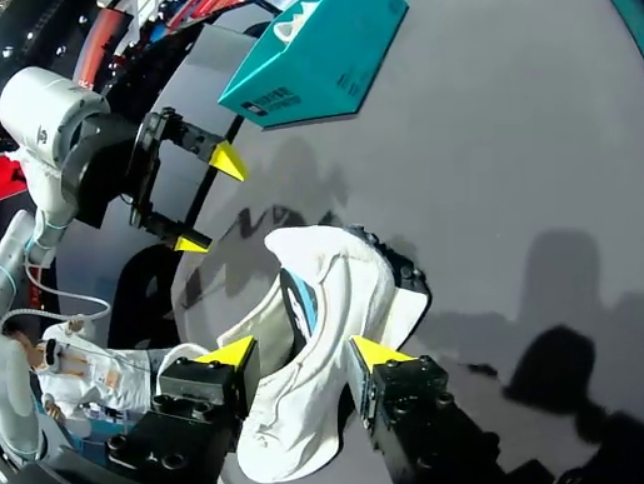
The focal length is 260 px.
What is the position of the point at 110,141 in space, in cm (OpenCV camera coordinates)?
(-17.5, -8.5, 15.8)

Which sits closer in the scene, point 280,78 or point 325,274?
point 325,274

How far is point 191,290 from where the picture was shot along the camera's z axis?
0.651 m

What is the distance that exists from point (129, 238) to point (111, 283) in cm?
51.5

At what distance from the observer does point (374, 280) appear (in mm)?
173

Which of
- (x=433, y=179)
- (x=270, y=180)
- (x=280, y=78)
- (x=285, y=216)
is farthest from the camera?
(x=270, y=180)

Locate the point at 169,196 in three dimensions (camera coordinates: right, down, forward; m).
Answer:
(-1.372, -0.414, 2.097)

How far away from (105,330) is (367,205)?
9.975 ft

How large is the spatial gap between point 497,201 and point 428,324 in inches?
4.48

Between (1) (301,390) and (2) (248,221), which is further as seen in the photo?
(2) (248,221)

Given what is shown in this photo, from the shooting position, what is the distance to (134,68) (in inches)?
62.36

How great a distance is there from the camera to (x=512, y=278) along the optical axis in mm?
156

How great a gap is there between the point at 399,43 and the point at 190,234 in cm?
42.1

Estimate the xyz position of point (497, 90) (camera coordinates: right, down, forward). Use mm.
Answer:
(180, -152, 193)

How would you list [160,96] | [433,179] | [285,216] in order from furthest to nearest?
[160,96] > [285,216] > [433,179]

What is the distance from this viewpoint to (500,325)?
151mm

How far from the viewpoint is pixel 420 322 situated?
0.201 m

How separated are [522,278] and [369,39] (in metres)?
0.387

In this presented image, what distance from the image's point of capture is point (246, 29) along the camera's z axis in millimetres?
2006

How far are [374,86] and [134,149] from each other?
0.328 meters

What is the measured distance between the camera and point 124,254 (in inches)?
78.50

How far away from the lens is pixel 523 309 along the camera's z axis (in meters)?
0.142

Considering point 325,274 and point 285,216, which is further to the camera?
point 285,216
